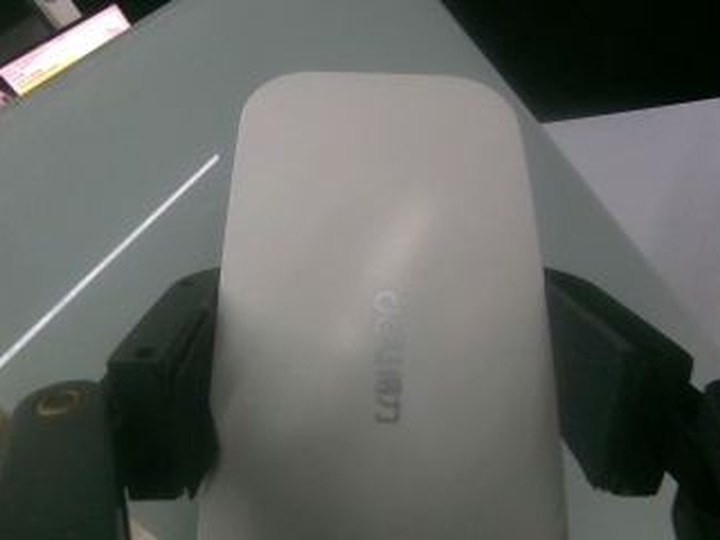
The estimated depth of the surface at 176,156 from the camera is six inches.
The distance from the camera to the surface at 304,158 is four inches.
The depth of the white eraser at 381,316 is three inches.
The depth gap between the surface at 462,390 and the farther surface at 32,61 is forty-eight inches.
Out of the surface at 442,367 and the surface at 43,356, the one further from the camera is the surface at 43,356.
